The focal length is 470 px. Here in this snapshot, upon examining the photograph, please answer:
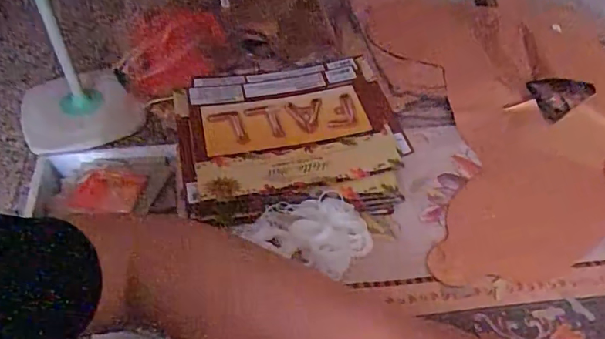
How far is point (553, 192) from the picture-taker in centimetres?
47.0

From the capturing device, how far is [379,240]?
1.407 ft

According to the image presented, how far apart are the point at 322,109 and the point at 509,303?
0.256 meters

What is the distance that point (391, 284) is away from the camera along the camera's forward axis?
15.86 inches

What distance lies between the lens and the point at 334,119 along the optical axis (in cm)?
49.2

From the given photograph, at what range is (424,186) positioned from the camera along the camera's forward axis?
0.476 metres

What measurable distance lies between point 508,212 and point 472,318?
4.94 inches

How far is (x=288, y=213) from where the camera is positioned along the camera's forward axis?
1.383 feet

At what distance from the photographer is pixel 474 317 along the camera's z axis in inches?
15.08

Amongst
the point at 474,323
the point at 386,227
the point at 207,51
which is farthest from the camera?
the point at 207,51

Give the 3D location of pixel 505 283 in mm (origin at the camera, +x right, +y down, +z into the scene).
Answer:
(176, 99, 406)

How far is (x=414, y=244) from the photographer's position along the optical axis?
43.0cm

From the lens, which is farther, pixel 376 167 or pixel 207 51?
pixel 207 51

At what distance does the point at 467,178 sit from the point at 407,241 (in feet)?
0.345

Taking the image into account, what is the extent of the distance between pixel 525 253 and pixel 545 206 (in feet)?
0.208

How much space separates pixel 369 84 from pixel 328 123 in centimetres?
7.4

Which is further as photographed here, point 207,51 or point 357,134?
point 207,51

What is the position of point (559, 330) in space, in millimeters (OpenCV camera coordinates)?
(209, 131, 381)

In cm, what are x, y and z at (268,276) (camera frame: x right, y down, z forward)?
(-2.8, 8.9, 38.8)

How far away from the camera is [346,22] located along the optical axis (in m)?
0.555

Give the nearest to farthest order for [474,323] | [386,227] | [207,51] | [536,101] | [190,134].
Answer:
[474,323] < [386,227] < [190,134] < [536,101] < [207,51]

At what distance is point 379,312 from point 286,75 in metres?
0.289
